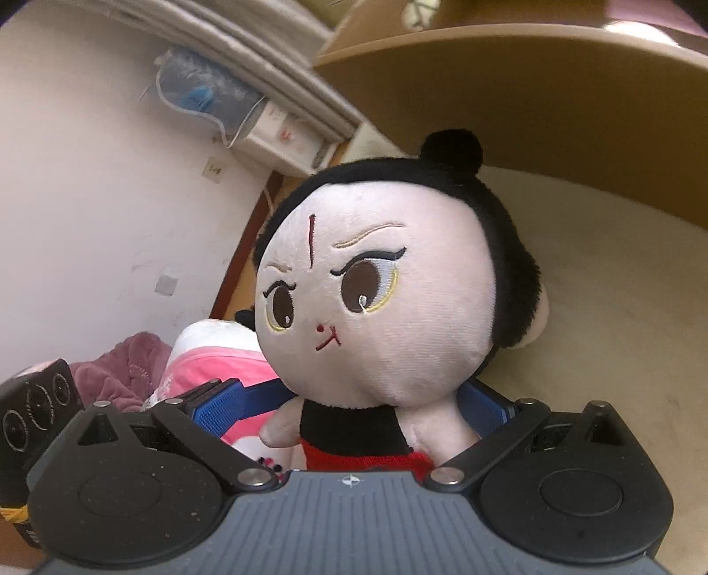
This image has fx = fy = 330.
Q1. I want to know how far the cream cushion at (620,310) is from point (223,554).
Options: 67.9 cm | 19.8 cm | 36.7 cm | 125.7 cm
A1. 19.8 cm

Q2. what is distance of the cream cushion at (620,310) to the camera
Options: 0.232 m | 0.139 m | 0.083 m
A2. 0.139 m

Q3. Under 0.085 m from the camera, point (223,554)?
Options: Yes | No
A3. Yes

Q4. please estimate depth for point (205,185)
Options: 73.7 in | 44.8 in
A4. 44.8 in

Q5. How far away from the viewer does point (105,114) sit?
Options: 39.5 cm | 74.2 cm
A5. 74.2 cm

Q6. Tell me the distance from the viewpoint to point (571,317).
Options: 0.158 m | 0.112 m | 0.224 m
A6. 0.158 m

